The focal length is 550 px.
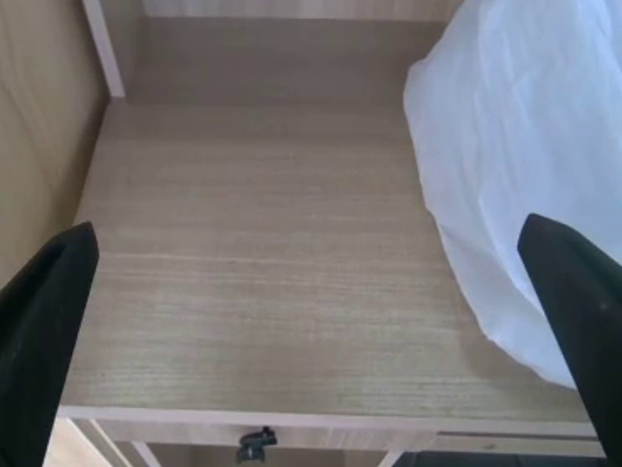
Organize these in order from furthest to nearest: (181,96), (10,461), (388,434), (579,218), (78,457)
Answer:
(78,457) > (181,96) > (388,434) > (579,218) > (10,461)

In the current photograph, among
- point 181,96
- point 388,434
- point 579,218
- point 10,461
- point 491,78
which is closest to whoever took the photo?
point 10,461

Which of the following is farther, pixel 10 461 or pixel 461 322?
pixel 461 322

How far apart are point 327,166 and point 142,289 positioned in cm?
20.7

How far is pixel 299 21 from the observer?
0.66 metres

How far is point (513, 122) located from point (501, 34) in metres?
0.07

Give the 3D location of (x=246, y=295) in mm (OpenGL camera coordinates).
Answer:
(-51, -49, -434)

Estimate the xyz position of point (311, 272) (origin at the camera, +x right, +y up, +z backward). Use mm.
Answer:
(-1, -32, -453)

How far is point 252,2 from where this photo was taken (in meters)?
0.64

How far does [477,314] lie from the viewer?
0.42 metres

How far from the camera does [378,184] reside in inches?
20.45

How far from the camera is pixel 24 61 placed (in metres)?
0.41

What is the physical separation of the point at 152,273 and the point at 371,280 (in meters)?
0.18

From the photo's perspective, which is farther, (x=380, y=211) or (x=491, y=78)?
(x=380, y=211)

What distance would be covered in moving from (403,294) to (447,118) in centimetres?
14.4

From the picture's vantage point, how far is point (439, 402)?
39.7cm

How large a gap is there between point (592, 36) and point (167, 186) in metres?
0.34

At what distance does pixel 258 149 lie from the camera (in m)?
0.53

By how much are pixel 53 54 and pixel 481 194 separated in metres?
0.36

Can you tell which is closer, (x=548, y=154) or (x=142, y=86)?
(x=548, y=154)

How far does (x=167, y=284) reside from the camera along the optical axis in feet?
1.42

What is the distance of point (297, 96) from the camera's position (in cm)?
58.3

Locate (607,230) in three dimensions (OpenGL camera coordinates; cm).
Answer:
(17.7, 0.1, -35.3)
